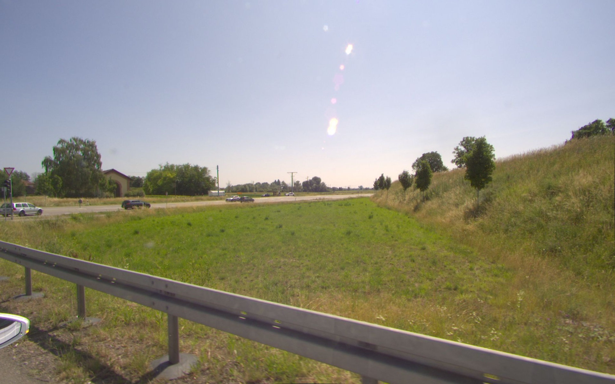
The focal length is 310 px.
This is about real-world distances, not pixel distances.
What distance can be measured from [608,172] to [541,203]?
9.89 feet

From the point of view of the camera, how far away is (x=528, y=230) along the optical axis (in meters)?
16.3

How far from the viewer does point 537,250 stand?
14.4m

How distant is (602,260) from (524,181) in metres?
13.3

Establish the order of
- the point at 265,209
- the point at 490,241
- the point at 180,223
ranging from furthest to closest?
the point at 265,209
the point at 180,223
the point at 490,241

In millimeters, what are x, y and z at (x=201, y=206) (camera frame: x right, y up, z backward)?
(-17954, -1489, -53093)

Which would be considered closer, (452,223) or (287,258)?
(287,258)

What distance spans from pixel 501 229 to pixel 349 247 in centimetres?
895

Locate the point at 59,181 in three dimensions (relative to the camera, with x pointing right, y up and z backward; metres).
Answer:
(-52.79, 3.32, -66.93)

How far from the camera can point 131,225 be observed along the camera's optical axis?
107ft

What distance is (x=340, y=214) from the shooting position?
4498cm

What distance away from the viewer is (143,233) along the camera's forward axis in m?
26.9

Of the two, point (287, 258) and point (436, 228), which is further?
point (436, 228)

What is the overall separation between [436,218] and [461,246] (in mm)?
9046

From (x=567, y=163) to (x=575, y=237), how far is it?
1034cm

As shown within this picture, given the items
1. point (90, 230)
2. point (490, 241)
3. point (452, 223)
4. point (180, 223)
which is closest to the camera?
point (490, 241)

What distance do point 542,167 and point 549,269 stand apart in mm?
14959

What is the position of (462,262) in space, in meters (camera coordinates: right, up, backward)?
(7.87, -3.16, -15.99)

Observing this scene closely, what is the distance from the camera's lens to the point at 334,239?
2238 cm

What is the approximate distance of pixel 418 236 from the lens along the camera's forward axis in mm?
23421

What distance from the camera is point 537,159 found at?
1057 inches

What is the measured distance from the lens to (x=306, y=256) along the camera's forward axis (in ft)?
57.1

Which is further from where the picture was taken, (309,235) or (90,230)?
(90,230)
